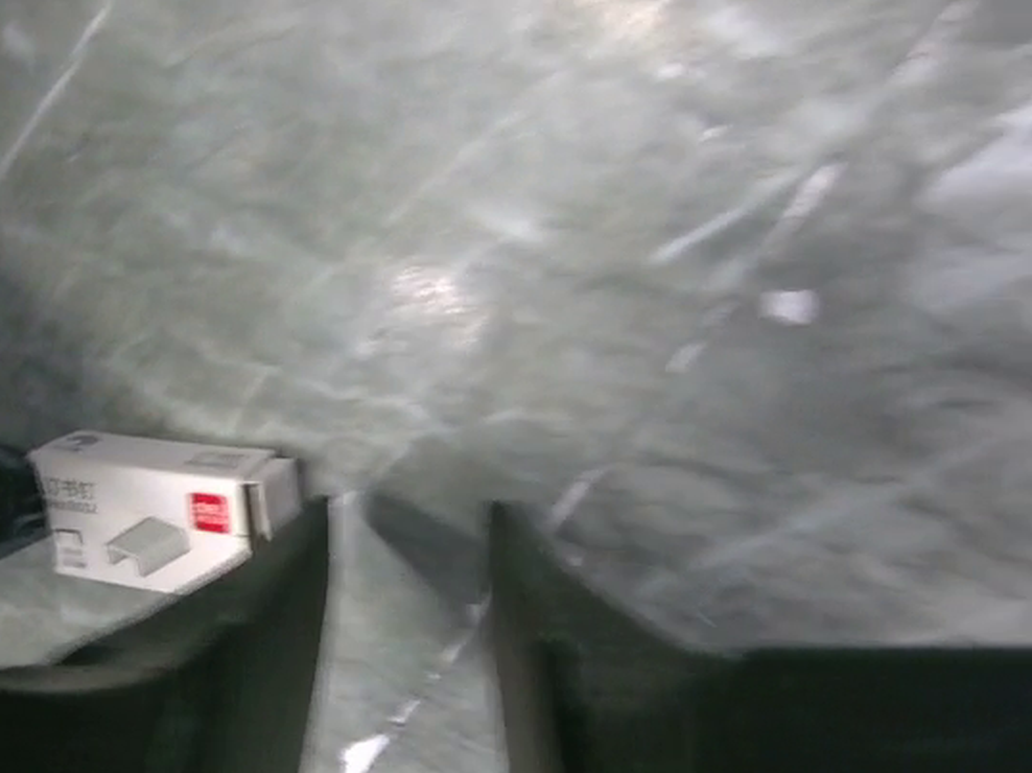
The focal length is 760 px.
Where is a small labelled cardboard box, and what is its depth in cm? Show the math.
Pixel: (154, 515)
Opposite edges: (153, 589), (169, 442)
Apparent size = sqrt((169 - 153)**2 + (589 - 442)**2) = 148 px
Physical size ~ 3.2 cm
Distance from the camera = focal length * physical size / apparent size = 760 * 3.2 / 148 = 16.4 cm
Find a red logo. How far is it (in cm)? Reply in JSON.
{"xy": [210, 509], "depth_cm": 15.3}
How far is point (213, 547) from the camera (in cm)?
15.6
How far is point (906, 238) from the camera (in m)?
0.115
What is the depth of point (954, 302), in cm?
11.6
